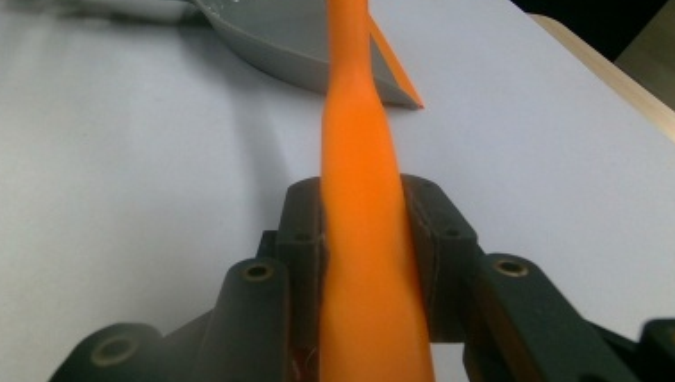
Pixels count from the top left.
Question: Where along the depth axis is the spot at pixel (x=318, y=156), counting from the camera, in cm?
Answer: Depth: 20.6 cm.

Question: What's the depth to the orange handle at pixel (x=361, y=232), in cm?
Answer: I'd say 8.4 cm.

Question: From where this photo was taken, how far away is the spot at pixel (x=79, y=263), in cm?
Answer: 14.0 cm from the camera.

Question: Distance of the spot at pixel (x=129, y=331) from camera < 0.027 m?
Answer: no

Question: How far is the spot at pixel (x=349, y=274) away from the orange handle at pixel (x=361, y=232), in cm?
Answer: roughly 1.0 cm

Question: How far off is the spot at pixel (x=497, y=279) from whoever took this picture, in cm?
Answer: About 6.7 cm.

